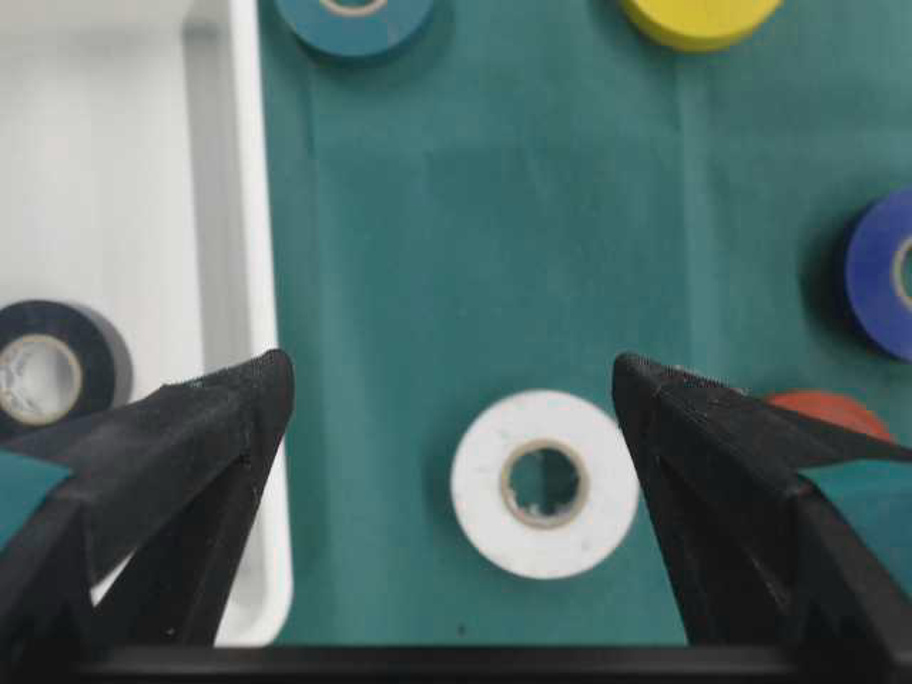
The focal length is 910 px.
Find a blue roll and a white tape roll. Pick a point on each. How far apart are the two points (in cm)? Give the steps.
Blue roll: at (337, 27), depth ≈ 38.6 cm
White tape roll: at (533, 545), depth ≈ 37.6 cm
Difference across the image ≈ 23.3 cm
Depth difference = 38.6 - 37.6 = 1.0 cm
Total distance = √(difference across the image² + depth difference²) = √(23.3² + 1.0²) = 23.3 cm
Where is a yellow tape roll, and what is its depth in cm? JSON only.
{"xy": [681, 24], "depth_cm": 37.9}
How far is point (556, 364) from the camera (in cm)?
39.7
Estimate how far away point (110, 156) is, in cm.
40.3
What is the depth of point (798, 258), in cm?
39.4
